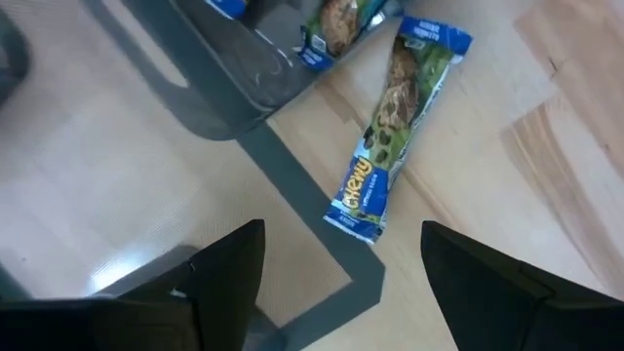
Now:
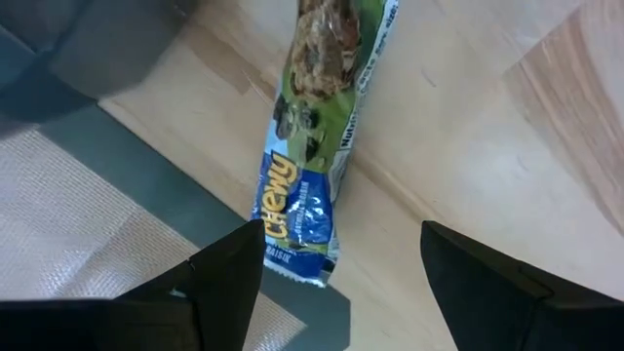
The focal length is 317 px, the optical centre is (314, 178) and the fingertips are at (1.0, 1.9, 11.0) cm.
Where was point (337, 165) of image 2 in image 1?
[394, 169]
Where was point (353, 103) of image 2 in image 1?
[408, 136]
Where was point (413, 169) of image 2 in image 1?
[437, 181]
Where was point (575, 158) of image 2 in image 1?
[543, 189]
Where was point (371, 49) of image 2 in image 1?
[423, 109]
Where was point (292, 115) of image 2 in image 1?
[375, 137]
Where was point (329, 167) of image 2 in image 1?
[390, 168]
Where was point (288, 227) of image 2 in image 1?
[359, 202]
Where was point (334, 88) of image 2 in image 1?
[401, 126]
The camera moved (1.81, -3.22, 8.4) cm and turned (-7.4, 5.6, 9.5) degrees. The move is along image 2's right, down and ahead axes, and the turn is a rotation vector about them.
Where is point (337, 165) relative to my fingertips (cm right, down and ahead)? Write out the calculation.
In image 1: (394, 169)
Lens distortion: small
Corrected for the turn = (394, 169) rotated by (7.4, -5.6, -9.5) degrees = (357, 118)
Shift in y = 118 - 165 = -47 px
Pixels from centre = 118 - 178 = -60 px
Depth = (focal length · move down - pixels from centre · move ahead) / shift = (317 · (-3.22) - (-60) · 8.4) / (-47) = (-1020.74 - (-504)) / (-47) = -516.74 / (-47) = 11.0 cm
Right of the camera = (x - centre x) · depth / focal length = (337 - 314) · 11.0 / 317 = 0.8 cm
Down from the camera = (y - centre y) · depth / focal length = (165 - 178) · 11.0 / 317 = -0.5 cm
Offset = (right, down, depth) - fingertips = (0.8, -0.5, 11.0) - (1.0, 1.9, 11.0) = (-0.2, -2.4, 0.0) cm
Between the fingers? no
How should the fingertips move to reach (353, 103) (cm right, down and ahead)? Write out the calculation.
In image 1: (408, 136)
Lens distortion: small
Corrected for the turn = (408, 136) rotated by (7.4, -5.6, -9.5) degrees = (366, 82)
Shift in y = 82 - 103 = -21 px
Pixels from centre = 82 - 178 = -96 px
Depth = (focal length · move down - pixels from centre · move ahead) / shift = (317 · (-3.22) - (-96) · 8.4) / (-21) = (-1020.74 - (-806.4)) / (-21) = -214.34 / (-21) = 10.2 cm
Right of the camera = (x - centre x) · depth / focal length = (353 - 314) · 10.2 / 317 = 1.3 cm
Down from the camera = (y - centre y) · depth / focal length = (103 - 178) · 10.2 / 317 = -2.4 cm
Offset = (right, down, depth) - fingertips = (1.3, -2.4, 10.2) - (1.0, 1.9, 11.0) = (0.3, -4.3, -0.8) cm
Between the fingers? no
